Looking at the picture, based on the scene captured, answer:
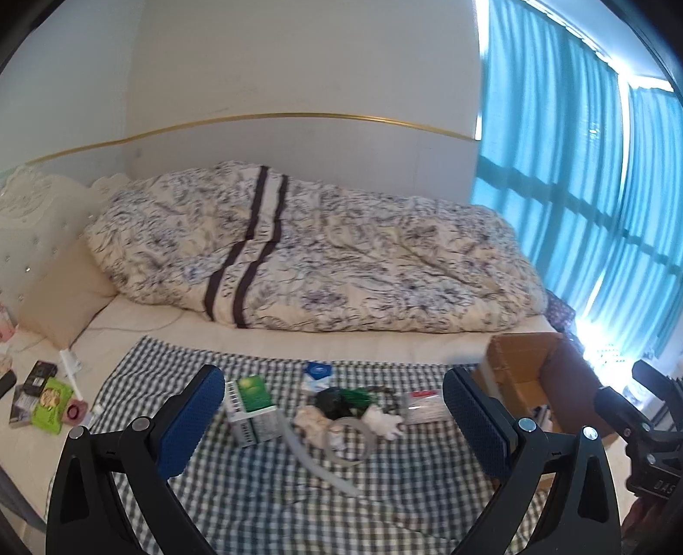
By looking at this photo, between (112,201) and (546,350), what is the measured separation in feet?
4.613

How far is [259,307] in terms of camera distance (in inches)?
25.19

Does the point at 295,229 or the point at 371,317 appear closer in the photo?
the point at 371,317

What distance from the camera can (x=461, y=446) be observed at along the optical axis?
0.369 meters

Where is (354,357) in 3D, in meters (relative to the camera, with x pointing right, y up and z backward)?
(0.029, -0.179, -0.582)

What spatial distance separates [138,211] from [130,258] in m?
0.178

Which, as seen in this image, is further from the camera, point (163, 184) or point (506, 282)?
point (163, 184)

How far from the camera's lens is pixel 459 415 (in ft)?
0.290

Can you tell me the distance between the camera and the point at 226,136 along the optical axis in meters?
1.147

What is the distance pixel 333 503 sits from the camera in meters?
0.280

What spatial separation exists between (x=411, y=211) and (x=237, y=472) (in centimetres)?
92.0

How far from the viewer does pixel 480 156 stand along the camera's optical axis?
1249mm

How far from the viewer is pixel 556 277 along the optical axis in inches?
64.61

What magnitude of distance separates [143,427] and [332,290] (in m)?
0.633

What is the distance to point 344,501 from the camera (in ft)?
0.922

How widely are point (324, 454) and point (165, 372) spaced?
0.376 metres

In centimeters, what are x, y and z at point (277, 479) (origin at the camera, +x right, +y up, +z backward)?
(-9.5, -30.5, -31.3)

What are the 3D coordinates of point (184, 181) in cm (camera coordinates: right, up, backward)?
(-58.9, 37.2, -83.7)

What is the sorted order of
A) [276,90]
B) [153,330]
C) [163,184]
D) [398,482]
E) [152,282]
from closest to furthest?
[398,482] → [153,330] → [152,282] → [163,184] → [276,90]

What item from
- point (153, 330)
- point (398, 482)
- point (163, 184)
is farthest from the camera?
point (163, 184)

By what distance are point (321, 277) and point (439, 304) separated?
333mm

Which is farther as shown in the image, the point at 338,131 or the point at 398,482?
the point at 338,131

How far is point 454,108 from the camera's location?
1082 millimetres
